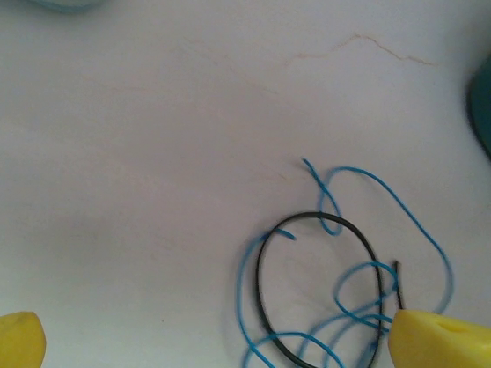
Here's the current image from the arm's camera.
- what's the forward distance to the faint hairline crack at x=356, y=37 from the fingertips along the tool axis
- About 172 mm, forward only.
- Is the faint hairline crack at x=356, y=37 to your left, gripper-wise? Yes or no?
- No.
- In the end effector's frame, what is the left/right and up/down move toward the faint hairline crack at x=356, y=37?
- Shift 90 mm right and 71 mm up.
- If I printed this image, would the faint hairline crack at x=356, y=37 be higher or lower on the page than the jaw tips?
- In the image, the faint hairline crack at x=356, y=37 appears higher than the jaw tips.
